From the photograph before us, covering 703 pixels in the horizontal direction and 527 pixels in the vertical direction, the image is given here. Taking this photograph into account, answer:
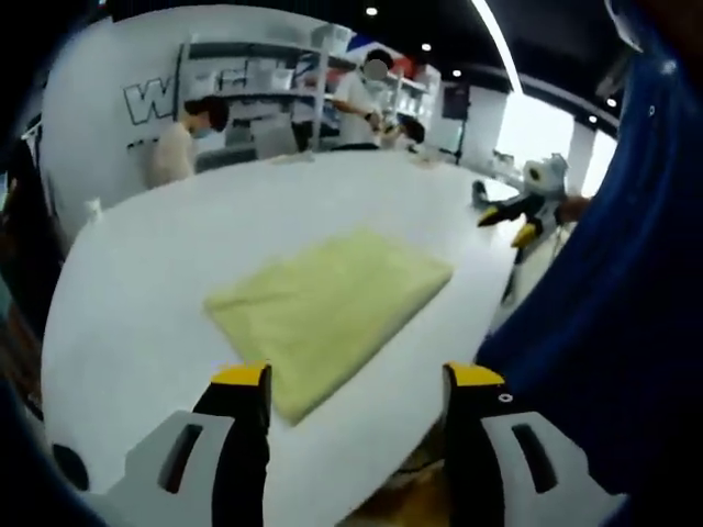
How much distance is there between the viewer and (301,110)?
103.90 inches

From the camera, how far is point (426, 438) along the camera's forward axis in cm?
18.6

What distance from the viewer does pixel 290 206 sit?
1.964 feet

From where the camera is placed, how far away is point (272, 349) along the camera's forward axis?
0.254 metres

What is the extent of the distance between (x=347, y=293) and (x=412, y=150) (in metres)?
2.021

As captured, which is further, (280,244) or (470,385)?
(280,244)

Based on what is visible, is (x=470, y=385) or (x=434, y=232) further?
(x=434, y=232)

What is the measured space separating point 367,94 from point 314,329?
191.1 centimetres

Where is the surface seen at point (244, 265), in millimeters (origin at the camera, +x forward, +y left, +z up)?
(374, 197, -2)

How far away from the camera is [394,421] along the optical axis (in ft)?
0.666

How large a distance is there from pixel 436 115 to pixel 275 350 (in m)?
5.638

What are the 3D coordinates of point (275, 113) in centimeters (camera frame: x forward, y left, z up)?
(242.2, 106.0, 193.6)

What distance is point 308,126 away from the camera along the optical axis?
248.8cm

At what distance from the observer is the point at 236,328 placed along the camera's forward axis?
265 millimetres

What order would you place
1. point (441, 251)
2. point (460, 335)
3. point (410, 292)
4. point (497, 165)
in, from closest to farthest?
point (460, 335) < point (410, 292) < point (441, 251) < point (497, 165)

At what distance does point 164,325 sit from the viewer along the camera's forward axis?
24.1 cm

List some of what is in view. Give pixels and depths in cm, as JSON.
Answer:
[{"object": "white table", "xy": [165, 264], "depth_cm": 34.3}, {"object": "pale yellow garment", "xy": [328, 302], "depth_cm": 33.2}]

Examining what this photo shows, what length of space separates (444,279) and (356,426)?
30.5 centimetres
